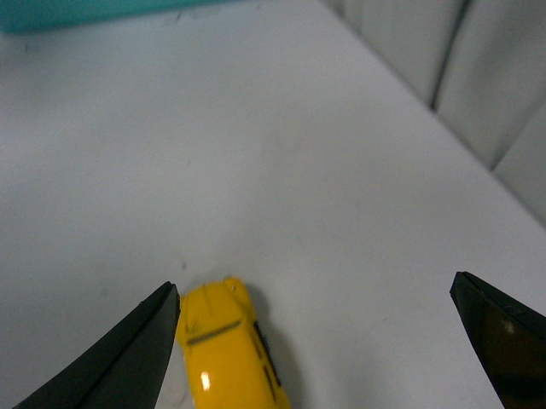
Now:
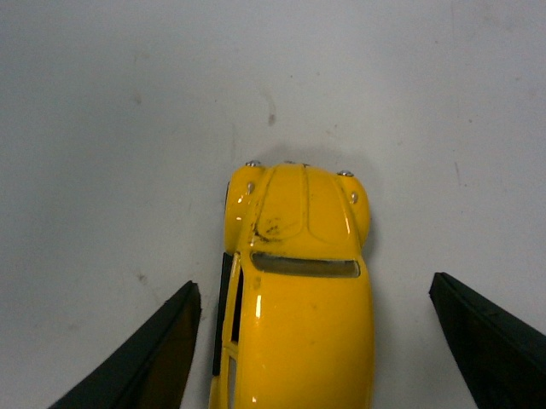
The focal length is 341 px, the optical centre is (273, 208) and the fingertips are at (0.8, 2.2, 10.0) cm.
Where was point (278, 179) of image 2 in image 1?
[191, 298]
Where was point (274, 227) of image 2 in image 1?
[195, 323]
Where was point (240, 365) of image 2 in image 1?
[194, 397]
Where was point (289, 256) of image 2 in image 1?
[206, 334]
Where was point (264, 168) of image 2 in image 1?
[183, 296]
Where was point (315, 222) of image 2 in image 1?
[214, 310]
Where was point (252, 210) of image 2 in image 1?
[183, 319]
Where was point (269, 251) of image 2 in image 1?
[196, 336]
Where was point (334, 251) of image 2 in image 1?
[228, 319]
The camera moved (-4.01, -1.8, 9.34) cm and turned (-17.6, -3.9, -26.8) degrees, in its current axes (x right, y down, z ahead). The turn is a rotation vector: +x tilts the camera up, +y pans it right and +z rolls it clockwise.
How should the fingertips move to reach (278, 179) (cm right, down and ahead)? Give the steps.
Same point in image 1: (191, 298)
Lens distortion: small
Without the rotation = (191, 298) rotated by (17.6, 3.9, 26.8) degrees = (209, 155)
Disparity in x = 209 - 278 = -69 px
Pixels from centre = 209 - 273 = -64 px
Depth = (focal length * move right - pixels from centre * move ahead) / disparity = (341 * (-4.01) - (-64) * 9.34) / (-69) = (-1367.41 - (-597.76)) / (-69) = -769.65 / (-69) = 11.2 cm
Right of the camera = (x - centre x) * depth / focal length = (278 - 273) * 11.2 / 341 = 0.2 cm
Down from the camera = (y - centre y) * depth / focal length = (179 - 208) * 11.2 / 341 = -1.0 cm
Offset = (right, down, depth) - fingertips = (0.2, -1.0, 11.2) - (0.8, 2.2, 10.0) = (-0.6, -3.2, 1.2) cm
Would closing now pinch that exact spot? no
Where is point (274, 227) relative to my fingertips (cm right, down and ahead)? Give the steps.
Same point in image 1: (195, 323)
Lens distortion: small
Without the rotation = (195, 323) rotated by (17.6, 3.9, 26.8) degrees = (203, 178)
Disparity in x = 203 - 274 = -71 px
Pixels from centre = 203 - 273 = -70 px
Depth = (focal length * move right - pixels from centre * move ahead) / disparity = (341 * (-4.01) - (-70) * 9.34) / (-71) = (-1367.41 - (-653.8)) / (-71) = -713.61 / (-71) = 10.1 cm
Right of the camera = (x - centre x) * depth / focal length = (274 - 273) * 10.1 / 341 = 0.0 cm
Down from the camera = (y - centre y) * depth / focal length = (227 - 208) * 10.1 / 341 = 0.6 cm
Offset = (right, down, depth) - fingertips = (0.0, 0.6, 10.1) - (0.8, 2.2, 10.0) = (-0.8, -1.6, 0.1) cm
Would closing now pinch that exact spot? maybe
